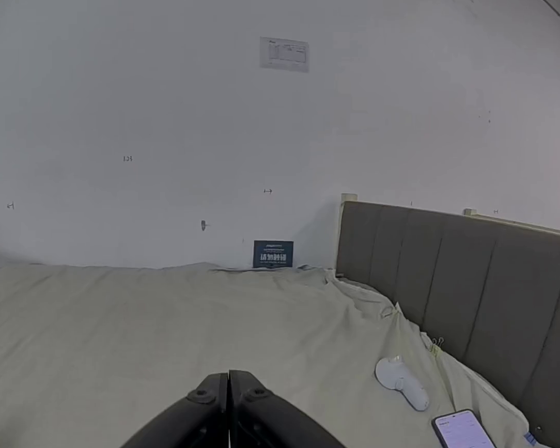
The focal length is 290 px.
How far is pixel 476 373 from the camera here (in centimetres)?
41.7

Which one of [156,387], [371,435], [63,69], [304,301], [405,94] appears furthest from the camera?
[405,94]

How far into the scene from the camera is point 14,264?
88.8 cm

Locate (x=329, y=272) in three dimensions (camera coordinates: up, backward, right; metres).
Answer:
(-0.175, -1.062, 0.183)

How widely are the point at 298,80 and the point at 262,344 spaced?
1113mm

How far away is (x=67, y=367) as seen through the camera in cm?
39.2

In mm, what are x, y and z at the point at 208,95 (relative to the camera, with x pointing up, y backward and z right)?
(553, -1160, -287)

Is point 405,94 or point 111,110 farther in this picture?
point 405,94

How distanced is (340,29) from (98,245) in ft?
5.016

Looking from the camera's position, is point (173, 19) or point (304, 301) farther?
point (173, 19)

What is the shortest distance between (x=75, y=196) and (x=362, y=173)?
1.306m

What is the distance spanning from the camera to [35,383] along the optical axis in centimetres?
32.4

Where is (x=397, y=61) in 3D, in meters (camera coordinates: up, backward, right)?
(0.833, -1.311, 0.623)

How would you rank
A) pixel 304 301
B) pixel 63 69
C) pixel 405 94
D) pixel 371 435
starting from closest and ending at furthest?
pixel 371 435
pixel 304 301
pixel 63 69
pixel 405 94

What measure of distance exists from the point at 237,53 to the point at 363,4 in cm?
74.9

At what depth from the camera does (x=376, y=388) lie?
44.8 cm

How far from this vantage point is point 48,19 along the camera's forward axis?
3.032 ft

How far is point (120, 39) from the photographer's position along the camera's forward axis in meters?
1.038

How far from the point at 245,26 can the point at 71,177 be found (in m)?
1.040

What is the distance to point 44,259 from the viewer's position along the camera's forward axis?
1.062 meters

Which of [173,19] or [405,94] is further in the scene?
[405,94]

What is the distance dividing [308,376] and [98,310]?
0.556 metres

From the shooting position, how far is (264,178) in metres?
1.248
